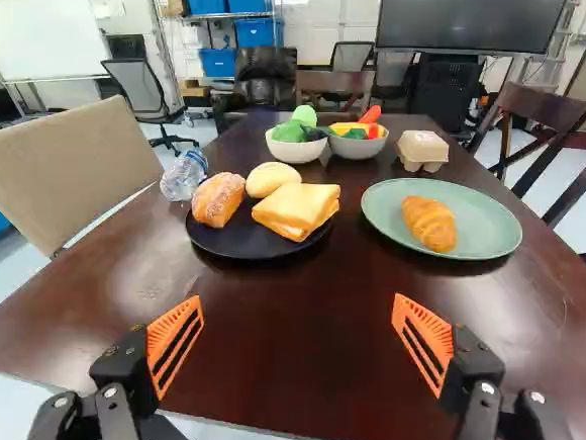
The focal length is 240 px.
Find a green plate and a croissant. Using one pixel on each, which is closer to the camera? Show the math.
Green plate: pixel (384, 209), depth ~ 43.7 cm
Croissant: pixel (429, 224), depth ~ 36.2 cm
Comparison: 36.2 < 43.7
Answer: croissant
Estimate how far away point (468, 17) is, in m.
2.20
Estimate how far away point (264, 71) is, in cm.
256.5
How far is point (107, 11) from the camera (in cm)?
305.3
